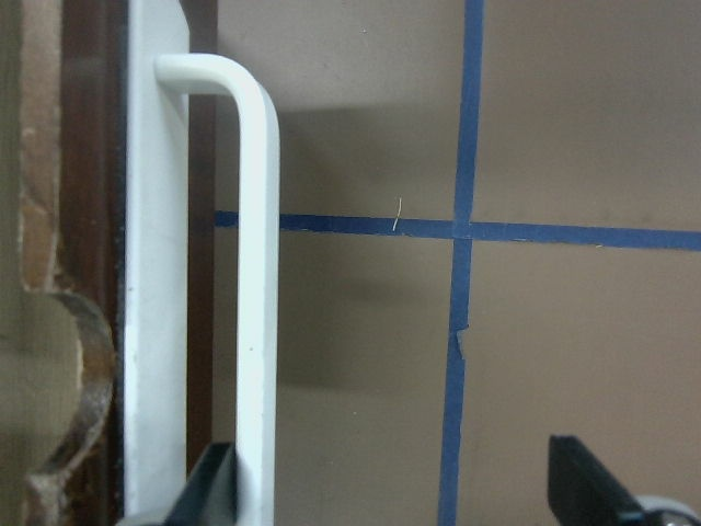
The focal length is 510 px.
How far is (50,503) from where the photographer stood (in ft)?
0.375

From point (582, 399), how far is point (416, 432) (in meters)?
0.090

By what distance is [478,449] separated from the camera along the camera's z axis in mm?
278

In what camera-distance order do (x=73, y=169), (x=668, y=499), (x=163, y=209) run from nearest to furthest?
(x=73, y=169) → (x=163, y=209) → (x=668, y=499)

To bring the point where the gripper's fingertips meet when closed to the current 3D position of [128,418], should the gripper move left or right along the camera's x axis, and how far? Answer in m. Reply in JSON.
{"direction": "left", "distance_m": 0.068}

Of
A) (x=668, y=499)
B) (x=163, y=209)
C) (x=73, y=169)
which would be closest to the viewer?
(x=73, y=169)

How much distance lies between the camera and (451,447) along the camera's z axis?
280mm

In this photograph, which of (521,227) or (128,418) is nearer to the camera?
(128,418)

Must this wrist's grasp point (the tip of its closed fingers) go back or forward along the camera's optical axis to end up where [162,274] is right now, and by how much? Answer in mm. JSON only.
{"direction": "back", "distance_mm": 21}

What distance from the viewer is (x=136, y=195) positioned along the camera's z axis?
0.432 feet

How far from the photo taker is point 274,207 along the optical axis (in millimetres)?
138

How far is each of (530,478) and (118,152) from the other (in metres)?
0.255

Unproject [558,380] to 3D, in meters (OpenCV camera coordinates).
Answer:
(0.107, 0.064, 0.269)

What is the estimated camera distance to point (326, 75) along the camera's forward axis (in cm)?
29.4

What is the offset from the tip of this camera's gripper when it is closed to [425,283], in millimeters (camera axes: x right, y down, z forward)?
(28, -47, 124)

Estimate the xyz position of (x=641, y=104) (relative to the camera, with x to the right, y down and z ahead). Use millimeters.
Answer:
(147, -80, 260)

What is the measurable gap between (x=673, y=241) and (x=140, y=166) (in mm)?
252

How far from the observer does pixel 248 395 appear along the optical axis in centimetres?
13.1

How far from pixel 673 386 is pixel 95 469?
0.263m

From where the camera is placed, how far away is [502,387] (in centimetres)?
27.5

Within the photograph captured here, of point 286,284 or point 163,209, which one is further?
point 286,284

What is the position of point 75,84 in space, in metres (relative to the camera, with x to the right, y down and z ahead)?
(-0.066, -0.041, 0.119)

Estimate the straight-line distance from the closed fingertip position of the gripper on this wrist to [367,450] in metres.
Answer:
0.140

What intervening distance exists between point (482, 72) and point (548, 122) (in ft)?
0.146

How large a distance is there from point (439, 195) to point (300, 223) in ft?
0.269

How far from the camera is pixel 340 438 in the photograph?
0.963 ft

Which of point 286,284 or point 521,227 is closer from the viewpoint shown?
point 521,227
